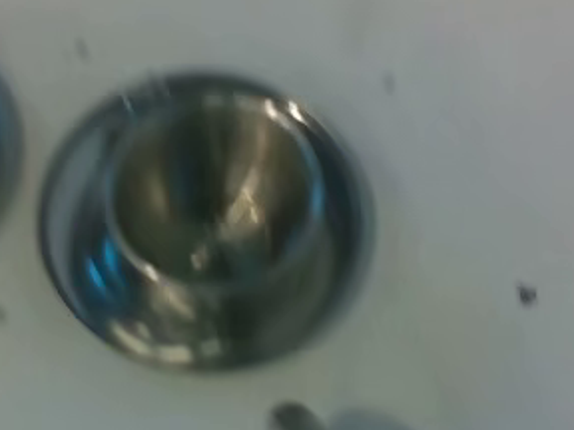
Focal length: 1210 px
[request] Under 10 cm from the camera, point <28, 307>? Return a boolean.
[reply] false
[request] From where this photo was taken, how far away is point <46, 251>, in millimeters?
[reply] 347 mm
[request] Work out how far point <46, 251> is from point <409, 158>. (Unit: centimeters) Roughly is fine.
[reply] 11 cm
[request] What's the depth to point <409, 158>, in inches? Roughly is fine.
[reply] 15 in
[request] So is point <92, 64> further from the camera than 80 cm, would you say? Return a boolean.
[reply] false
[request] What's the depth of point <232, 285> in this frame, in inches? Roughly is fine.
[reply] 12 in
